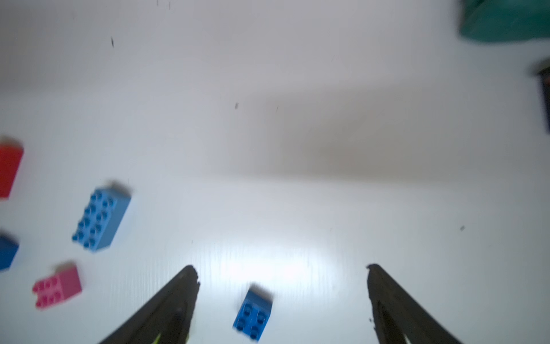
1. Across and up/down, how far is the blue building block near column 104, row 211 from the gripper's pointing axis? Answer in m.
left 0.208m / down 0.057m
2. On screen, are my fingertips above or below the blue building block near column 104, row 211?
below
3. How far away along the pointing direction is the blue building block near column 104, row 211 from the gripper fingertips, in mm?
120mm
